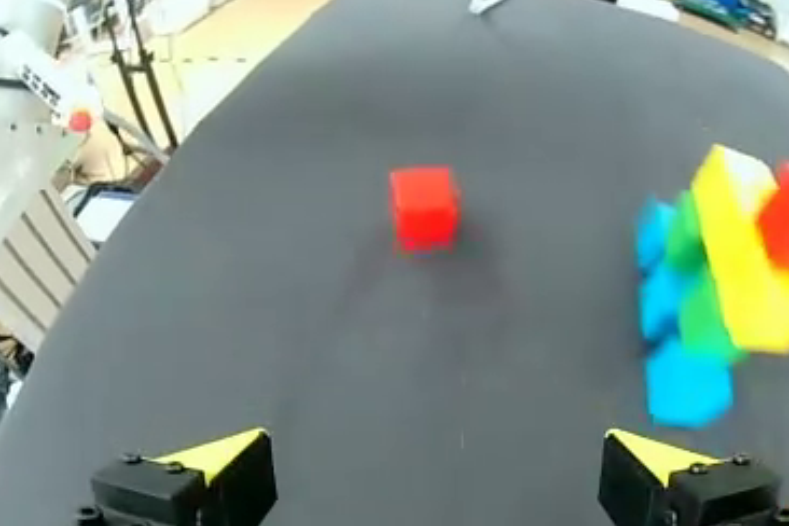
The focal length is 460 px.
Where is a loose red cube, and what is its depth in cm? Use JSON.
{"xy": [425, 203], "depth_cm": 22.8}
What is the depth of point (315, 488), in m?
0.168
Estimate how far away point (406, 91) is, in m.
0.343
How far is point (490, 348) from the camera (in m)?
0.213
